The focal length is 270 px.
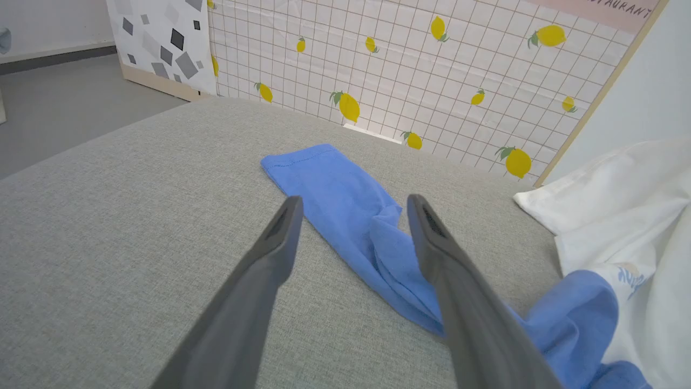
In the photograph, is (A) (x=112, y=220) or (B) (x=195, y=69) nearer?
(A) (x=112, y=220)

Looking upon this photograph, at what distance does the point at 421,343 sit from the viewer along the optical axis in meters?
0.177

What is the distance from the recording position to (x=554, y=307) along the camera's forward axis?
0.545 feet

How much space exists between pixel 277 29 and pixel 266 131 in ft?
2.265

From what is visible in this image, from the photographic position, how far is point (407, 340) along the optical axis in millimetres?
177

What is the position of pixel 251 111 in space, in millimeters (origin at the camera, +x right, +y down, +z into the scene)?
(-154, -123, 442)

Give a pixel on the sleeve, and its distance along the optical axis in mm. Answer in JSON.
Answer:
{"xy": [334, 183], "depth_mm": 292}

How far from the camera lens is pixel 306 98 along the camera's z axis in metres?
0.992

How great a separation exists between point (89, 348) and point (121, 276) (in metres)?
0.048

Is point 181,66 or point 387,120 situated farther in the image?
point 181,66

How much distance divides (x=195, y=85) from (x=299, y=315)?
1.249 meters

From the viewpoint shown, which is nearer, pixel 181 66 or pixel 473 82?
pixel 473 82

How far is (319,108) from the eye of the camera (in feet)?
3.279

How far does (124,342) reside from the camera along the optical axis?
0.149 metres

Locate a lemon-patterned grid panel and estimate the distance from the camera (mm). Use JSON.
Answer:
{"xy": [431, 70], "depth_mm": 803}

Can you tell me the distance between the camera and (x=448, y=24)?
2.389 ft

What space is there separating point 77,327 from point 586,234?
1.367 feet

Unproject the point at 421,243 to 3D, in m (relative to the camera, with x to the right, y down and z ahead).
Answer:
(0.028, 0.021, 0.096)

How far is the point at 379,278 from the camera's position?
0.669 ft
